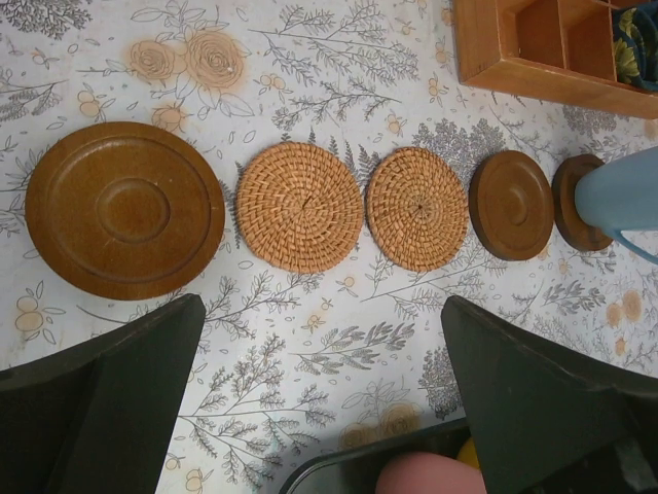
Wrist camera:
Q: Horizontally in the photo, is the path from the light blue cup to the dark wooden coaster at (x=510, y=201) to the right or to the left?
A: left
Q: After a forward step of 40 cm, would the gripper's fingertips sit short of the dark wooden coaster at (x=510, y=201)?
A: no
